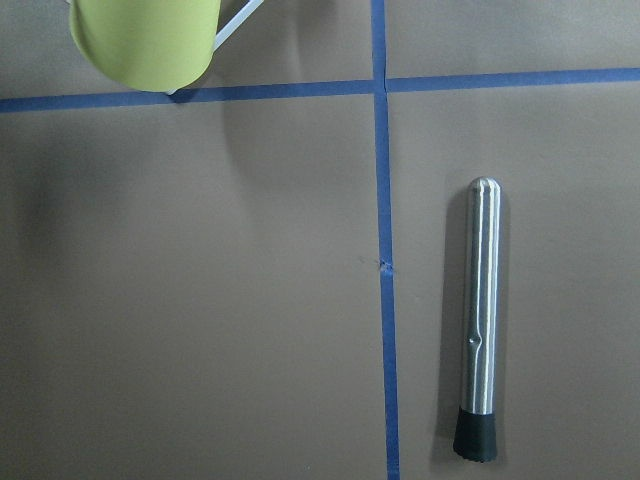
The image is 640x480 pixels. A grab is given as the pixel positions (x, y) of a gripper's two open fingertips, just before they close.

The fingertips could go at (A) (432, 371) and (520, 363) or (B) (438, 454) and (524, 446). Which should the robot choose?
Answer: A

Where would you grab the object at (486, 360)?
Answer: [[448, 319], [510, 319]]

